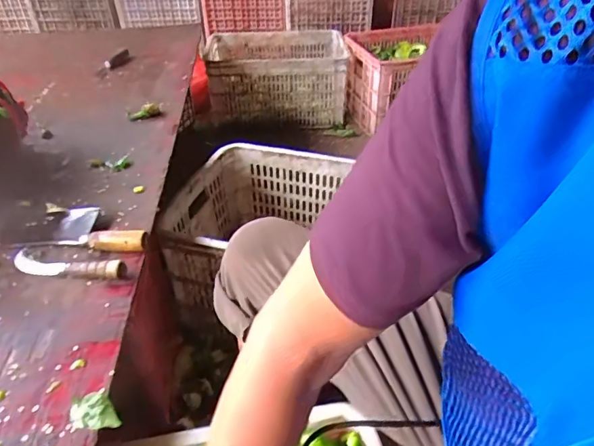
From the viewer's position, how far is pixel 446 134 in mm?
222

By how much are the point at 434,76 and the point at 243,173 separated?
0.861 meters

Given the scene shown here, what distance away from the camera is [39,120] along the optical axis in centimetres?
96.4

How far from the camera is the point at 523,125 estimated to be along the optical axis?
20.2 centimetres

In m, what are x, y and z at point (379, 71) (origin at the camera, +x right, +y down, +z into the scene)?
(0.263, -0.483, 1.478)

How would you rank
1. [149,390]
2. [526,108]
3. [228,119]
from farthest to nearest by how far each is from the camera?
[228,119] → [149,390] → [526,108]

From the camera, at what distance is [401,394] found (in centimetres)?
45.2

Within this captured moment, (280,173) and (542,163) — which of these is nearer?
(542,163)

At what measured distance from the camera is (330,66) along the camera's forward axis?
161.6cm

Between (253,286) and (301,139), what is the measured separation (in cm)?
117.4

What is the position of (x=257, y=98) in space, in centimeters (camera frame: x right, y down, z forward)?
(-13.8, -42.8, 159.6)

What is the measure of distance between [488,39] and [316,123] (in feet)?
4.844

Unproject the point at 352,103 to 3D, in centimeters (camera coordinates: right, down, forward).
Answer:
(19.9, -42.9, 166.3)

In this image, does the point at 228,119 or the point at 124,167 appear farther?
the point at 228,119

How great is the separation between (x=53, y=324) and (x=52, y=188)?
324mm

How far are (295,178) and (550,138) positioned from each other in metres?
0.861

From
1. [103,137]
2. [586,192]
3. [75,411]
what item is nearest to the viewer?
[586,192]

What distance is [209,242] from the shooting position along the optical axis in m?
0.794

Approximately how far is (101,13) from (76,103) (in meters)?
0.934

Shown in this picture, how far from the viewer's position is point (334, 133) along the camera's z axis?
5.480 ft

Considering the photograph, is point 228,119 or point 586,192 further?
point 228,119

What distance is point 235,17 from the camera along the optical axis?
1714 mm

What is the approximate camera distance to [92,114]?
1072 millimetres
